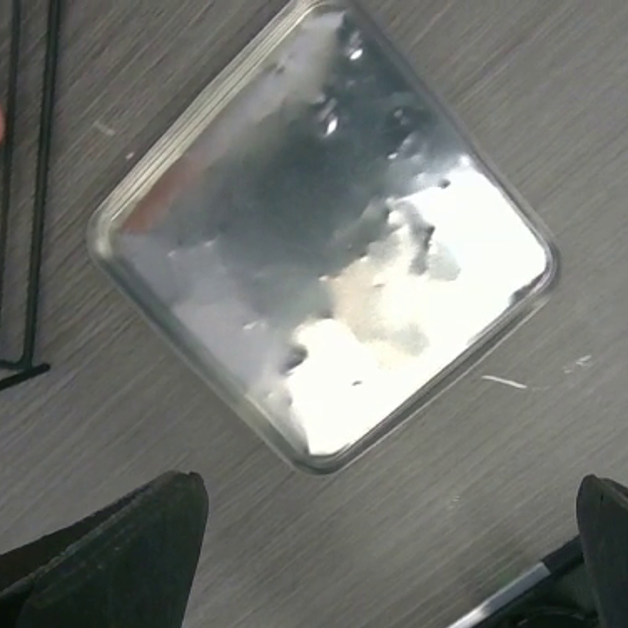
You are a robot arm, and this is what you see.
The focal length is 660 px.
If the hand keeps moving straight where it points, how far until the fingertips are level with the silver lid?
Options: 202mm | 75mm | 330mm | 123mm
202mm
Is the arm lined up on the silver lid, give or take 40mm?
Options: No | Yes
No
